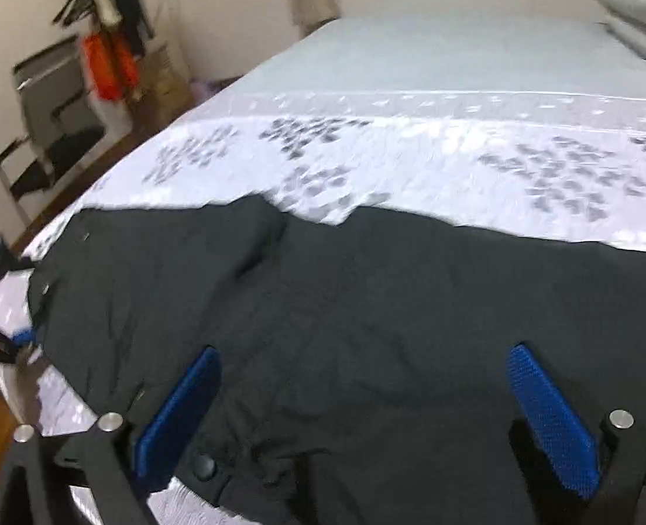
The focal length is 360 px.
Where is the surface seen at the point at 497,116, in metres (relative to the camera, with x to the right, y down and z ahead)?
(0.273, -0.231, 0.487)

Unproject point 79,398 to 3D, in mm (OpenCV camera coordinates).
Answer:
(-238, 132, 270)

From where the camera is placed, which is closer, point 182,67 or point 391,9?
point 391,9

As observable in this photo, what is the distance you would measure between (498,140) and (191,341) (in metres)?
0.438

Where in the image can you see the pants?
(365, 346)

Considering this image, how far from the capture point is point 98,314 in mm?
328

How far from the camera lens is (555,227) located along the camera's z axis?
28.2 cm

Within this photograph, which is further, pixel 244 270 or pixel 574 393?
pixel 244 270

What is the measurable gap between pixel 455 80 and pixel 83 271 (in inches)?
29.06

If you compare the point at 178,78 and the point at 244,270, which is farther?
the point at 178,78

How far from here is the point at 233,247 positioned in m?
0.340

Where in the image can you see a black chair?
(50,124)

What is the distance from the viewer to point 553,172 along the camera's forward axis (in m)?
0.342

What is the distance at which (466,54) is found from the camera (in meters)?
0.758

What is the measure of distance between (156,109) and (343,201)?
2.284 meters

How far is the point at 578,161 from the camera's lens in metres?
0.345

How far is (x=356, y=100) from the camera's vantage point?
2.118 ft

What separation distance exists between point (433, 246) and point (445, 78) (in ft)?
1.914

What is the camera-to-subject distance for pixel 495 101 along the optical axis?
528 millimetres
